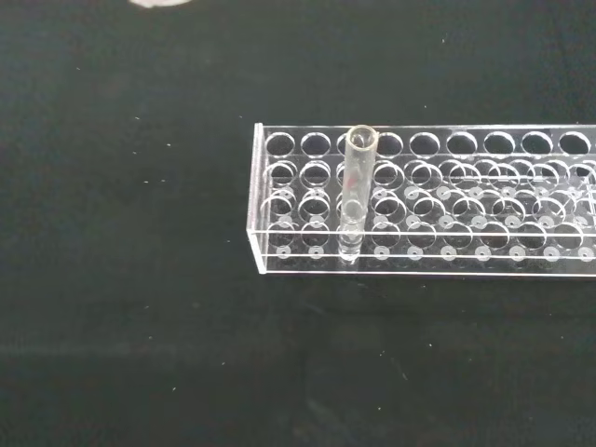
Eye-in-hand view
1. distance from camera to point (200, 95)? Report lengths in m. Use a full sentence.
Measured from the camera, point (200, 95) is 0.486 meters away.
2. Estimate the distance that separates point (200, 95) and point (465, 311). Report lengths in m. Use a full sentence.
The Euclidean distance from point (200, 95) to point (465, 311) measures 0.277 meters.
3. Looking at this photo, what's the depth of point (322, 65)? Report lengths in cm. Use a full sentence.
Seen from the camera, point (322, 65) lies at a depth of 49.6 centimeters.
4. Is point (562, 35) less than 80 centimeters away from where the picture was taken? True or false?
True.
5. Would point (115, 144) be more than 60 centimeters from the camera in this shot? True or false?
False.
